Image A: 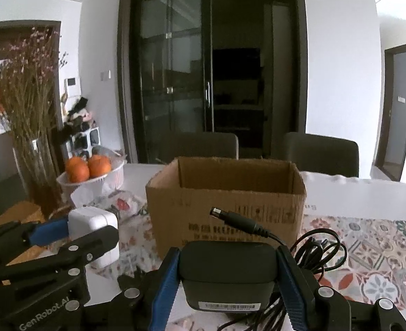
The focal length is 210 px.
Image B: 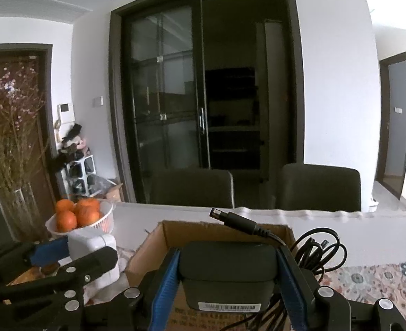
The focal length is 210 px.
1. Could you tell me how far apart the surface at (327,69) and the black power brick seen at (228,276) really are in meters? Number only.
1.56
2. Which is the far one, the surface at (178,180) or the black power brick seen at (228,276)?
surface at (178,180)
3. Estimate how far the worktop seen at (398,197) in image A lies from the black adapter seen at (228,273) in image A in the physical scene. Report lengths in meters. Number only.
0.76
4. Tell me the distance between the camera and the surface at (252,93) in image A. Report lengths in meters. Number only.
1.69
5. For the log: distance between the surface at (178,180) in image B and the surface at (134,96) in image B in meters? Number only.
1.26
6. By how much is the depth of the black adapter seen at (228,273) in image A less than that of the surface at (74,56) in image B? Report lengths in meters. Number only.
1.66
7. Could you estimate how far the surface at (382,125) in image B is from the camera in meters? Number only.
2.63
